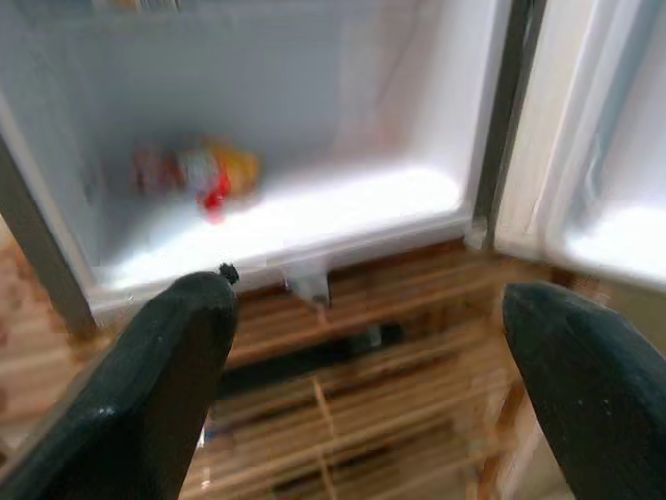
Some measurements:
Operator: Of the two, the blurred red-and-yellow packet located at (x=198, y=176) and the surface at (x=616, y=366), which one is farther back? Tell me briefly.
Robot: The blurred red-and-yellow packet located at (x=198, y=176) is further away.
Operator: From where this photo was taken, how far away is the surface at (x=18, y=164)? Tell me briefly.
Robot: About 27.8 cm.
Operator: Camera-wise, the surface at (x=647, y=197) or the surface at (x=407, y=457), which is closer? Tell me briefly.
Robot: Pretty sure it's the surface at (x=647, y=197).
Operator: Can you tell how far the surface at (x=266, y=289) is from the camera? Tell me briefly.
Robot: The camera is 44.4 cm from the surface at (x=266, y=289).
Operator: I'm wondering how far the surface at (x=266, y=289) is from the blurred red-and-yellow packet located at (x=198, y=176). Tell me briefly.
Robot: About 14.4 cm, straight-line.
Operator: Distance from camera: which is greater, the surface at (x=385, y=390) or the surface at (x=106, y=263)? Tell me briefly.
Robot: The surface at (x=385, y=390) is deeper.
Operator: Estimate the real-world distance between the surface at (x=407, y=457) and the surface at (x=18, y=164). Tell me briefly.
Robot: About 77.9 cm.
